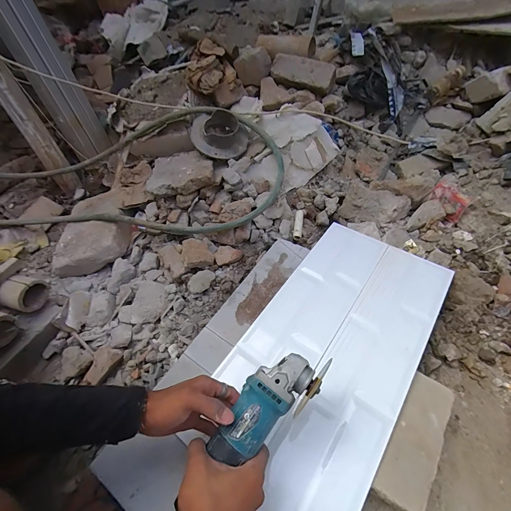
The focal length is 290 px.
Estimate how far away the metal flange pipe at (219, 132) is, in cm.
86.7
